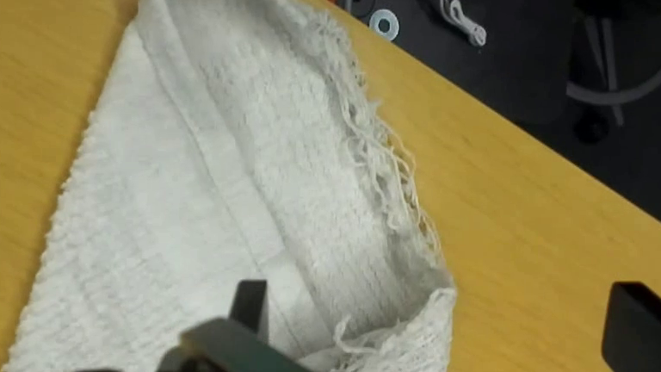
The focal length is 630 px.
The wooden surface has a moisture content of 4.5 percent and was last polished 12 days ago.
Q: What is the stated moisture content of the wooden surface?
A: 4.5 percent
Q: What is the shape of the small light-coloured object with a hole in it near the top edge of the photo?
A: It is a flat, round ring.
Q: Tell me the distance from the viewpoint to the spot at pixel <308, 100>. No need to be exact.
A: About 0.24 metres from the camera.
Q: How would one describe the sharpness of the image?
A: Slightly blurry
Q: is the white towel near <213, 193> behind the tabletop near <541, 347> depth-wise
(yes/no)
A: No.
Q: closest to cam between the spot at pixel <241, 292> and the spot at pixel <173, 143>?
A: The spot at pixel <241, 292> is closer to the camera.
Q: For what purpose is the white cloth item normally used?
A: Wiping or drying
